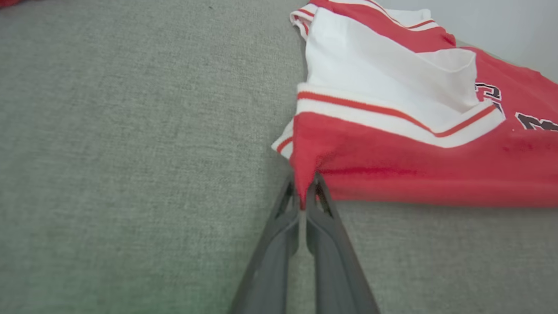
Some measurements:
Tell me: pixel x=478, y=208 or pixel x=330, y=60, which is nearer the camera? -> Pixel x=478, y=208, by the look of it.
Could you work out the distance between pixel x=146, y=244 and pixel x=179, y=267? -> roughly 0.014 m
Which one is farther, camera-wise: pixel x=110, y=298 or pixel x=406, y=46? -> Pixel x=406, y=46 is farther.
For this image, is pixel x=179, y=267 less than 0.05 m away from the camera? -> No.
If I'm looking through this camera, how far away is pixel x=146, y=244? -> Looks like 0.091 m.
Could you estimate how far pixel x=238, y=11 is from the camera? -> 0.196 m, roughly.
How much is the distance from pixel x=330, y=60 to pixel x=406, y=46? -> They're about 0.097 m apart.
